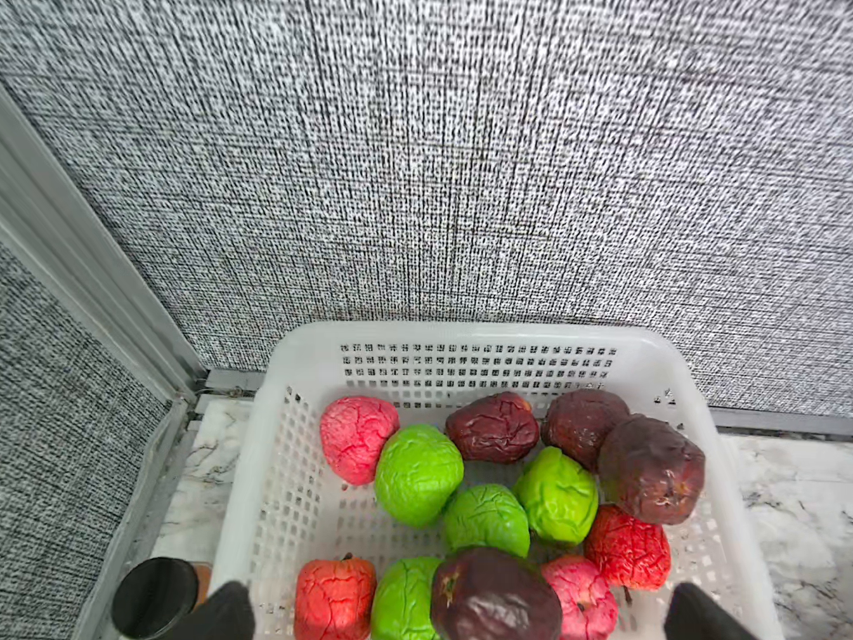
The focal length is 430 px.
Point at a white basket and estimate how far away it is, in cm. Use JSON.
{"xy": [299, 517], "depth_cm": 33.5}
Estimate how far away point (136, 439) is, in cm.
43.2
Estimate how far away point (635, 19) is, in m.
0.22
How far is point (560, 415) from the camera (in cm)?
37.3
